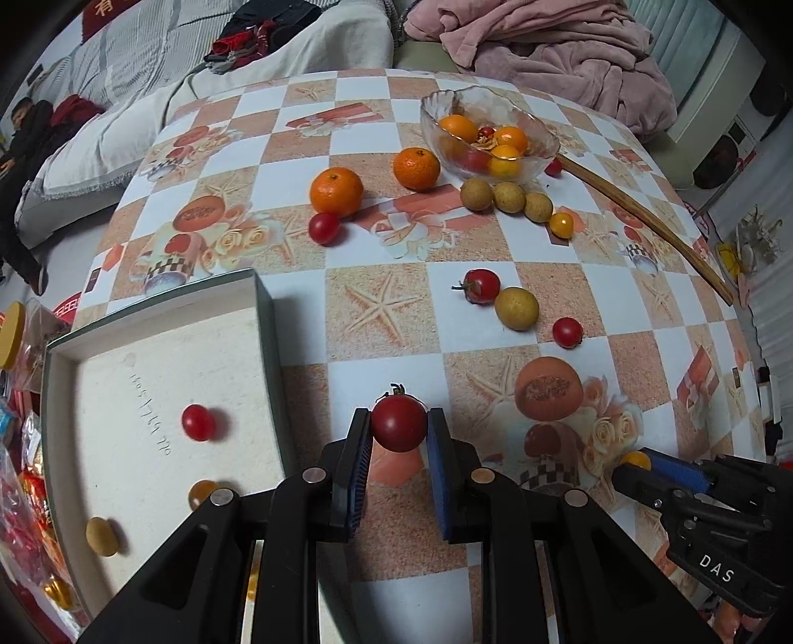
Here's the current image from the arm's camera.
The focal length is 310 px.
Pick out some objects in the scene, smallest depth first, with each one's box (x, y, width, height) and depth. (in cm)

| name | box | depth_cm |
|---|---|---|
| orange tangerine | [489, 145, 32, 34] | 19.2 |
| orange tangerine | [548, 211, 26, 28] | 20.6 |
| orange tangerine | [438, 114, 40, 29] | 22.0 |
| orange tangerine | [494, 126, 35, 29] | 22.1 |
| clear glass bowl | [420, 86, 140, 98] | 24.0 |

